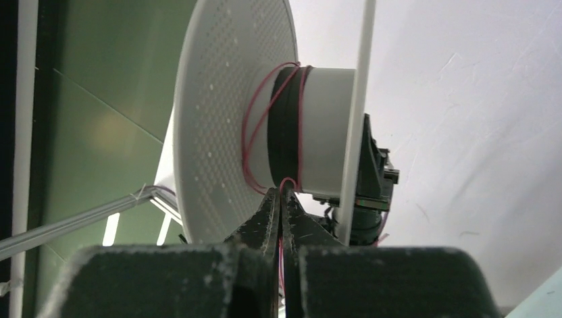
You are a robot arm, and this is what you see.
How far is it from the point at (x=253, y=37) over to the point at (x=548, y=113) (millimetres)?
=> 571 mm
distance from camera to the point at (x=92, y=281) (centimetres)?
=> 3.2 cm
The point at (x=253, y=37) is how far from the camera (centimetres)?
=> 20.0 cm
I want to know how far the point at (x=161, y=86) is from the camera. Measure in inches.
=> 63.7 in
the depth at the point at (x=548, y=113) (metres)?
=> 0.500 m
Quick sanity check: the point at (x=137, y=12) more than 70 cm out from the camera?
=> yes
